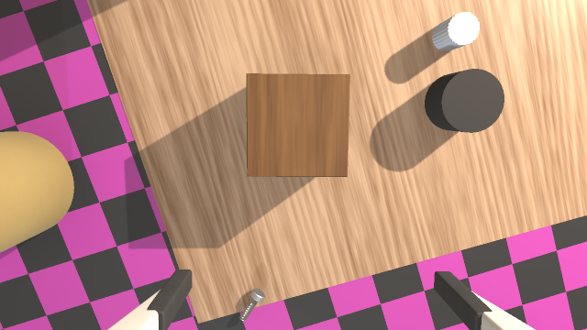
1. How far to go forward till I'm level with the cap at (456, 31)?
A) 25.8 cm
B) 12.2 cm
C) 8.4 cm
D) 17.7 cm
C
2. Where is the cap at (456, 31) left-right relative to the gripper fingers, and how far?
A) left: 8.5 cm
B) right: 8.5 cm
B
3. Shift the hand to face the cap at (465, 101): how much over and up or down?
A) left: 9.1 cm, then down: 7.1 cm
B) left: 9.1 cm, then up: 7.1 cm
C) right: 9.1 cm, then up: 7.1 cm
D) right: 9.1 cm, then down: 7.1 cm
C
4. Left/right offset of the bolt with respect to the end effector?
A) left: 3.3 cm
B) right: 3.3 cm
A
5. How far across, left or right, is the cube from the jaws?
Left: 0.5 cm.
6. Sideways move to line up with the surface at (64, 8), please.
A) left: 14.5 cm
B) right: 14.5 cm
A
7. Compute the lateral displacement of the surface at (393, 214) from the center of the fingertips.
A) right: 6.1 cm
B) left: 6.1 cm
A
